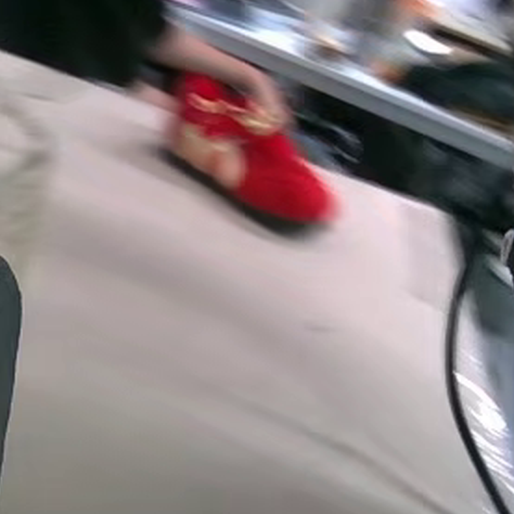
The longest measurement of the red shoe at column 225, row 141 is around fourteen centimetres.
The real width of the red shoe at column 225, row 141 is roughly seven centimetres.
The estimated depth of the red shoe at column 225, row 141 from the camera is fifty-five centimetres.
